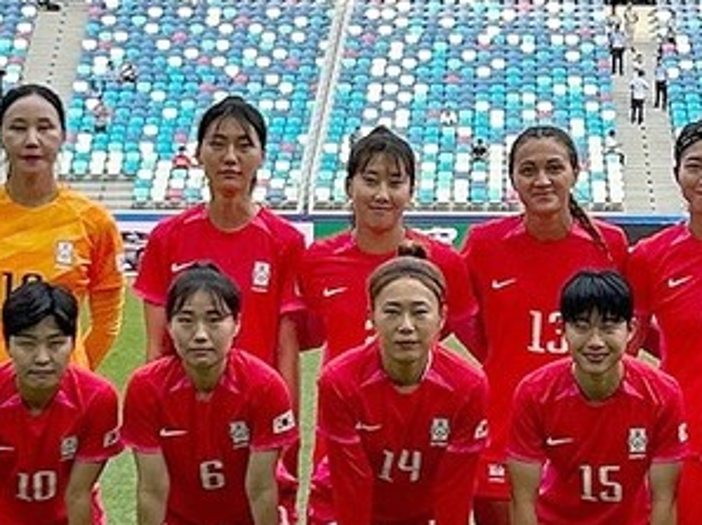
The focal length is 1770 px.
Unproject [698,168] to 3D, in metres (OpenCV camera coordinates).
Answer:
(0.89, -0.24, 4.49)

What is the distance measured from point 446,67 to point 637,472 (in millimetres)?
28211

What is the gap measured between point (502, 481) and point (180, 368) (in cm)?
91

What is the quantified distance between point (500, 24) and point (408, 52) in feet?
6.81

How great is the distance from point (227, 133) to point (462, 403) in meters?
0.98

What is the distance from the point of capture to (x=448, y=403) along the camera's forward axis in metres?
4.28

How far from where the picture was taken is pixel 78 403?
438cm

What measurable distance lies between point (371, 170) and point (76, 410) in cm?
97

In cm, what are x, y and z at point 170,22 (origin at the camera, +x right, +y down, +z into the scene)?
(-341, -455, 3396)

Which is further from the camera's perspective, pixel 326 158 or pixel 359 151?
pixel 326 158

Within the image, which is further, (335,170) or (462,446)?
(335,170)

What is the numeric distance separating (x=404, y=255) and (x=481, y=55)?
28.3 meters

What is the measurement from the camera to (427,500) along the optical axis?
4.39 metres

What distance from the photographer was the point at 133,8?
113ft

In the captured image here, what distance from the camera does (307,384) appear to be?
44.4 feet

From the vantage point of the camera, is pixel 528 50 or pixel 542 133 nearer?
pixel 542 133

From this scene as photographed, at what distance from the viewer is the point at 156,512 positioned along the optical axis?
4329 mm

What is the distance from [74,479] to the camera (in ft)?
14.3

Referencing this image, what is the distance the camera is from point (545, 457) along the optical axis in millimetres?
4240

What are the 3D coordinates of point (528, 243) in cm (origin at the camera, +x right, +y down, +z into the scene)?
(48, -5, 470)

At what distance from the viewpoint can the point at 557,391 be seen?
13.9 ft
